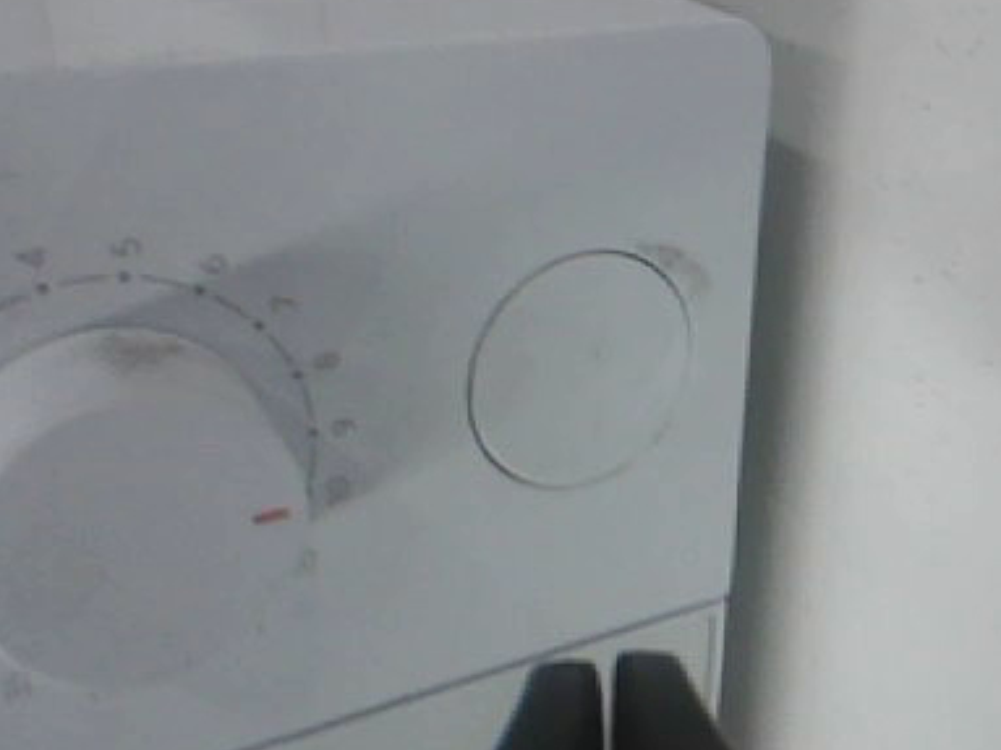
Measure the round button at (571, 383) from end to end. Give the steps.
Actual span ≈ 3.5 cm
Edges: (533, 484), (624, 250)
Span in pixels = √((624 − 533)² + (484 − 250)²) = 251 px
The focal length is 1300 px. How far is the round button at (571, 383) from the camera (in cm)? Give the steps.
Distance = focal length × actual span / span in pixels = 1300 × 3.5 / 251 = 18.1 cm
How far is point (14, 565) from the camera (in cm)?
13.6
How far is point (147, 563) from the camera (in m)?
0.142
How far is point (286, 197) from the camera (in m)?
0.147
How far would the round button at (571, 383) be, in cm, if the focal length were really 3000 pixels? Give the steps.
Distance = focal length × actual span / span in pixels = 3000 × 3.5 / 251 = 41.8 cm
